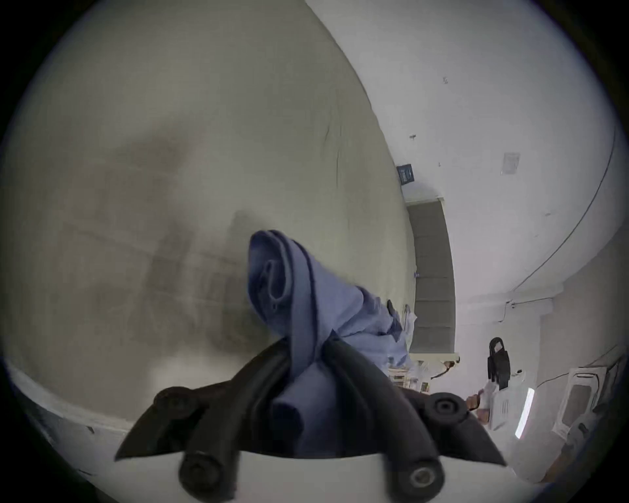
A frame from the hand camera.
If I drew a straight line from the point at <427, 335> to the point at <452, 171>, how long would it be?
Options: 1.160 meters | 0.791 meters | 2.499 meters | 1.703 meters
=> 1.160 meters
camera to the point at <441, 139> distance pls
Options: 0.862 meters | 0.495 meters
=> 0.862 meters
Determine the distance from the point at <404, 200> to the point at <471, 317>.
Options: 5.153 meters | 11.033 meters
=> 5.153 meters
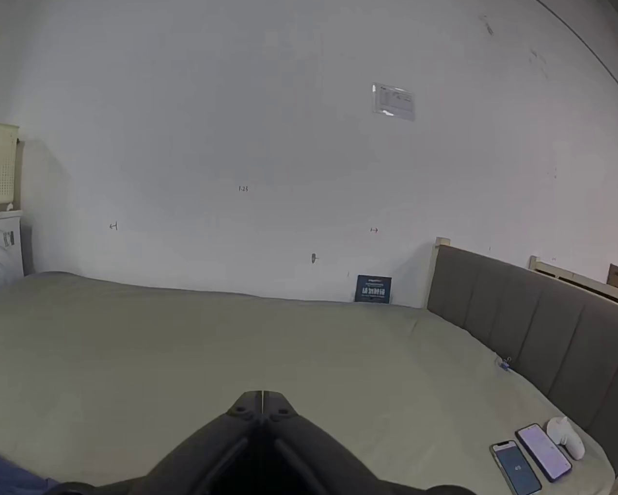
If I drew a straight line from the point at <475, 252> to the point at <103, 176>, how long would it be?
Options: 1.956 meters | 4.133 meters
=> 1.956 meters
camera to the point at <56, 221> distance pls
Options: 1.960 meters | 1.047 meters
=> 1.047 meters
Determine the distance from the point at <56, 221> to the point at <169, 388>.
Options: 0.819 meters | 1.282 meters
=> 1.282 meters
